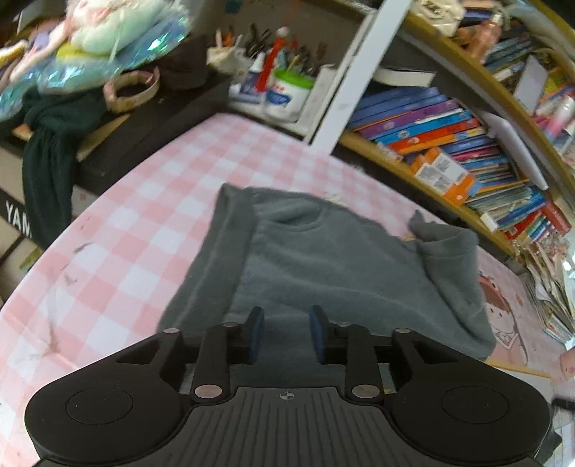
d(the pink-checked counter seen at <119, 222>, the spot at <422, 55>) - 73.0 cm
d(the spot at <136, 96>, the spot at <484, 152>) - 69.7 cm
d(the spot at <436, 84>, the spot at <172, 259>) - 64.4 cm
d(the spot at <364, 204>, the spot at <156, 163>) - 30.7 cm
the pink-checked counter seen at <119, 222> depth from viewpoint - 21.1 cm
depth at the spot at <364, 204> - 40.8 cm
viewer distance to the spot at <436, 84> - 47.2 cm
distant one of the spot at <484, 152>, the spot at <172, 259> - the spot at <484, 152>
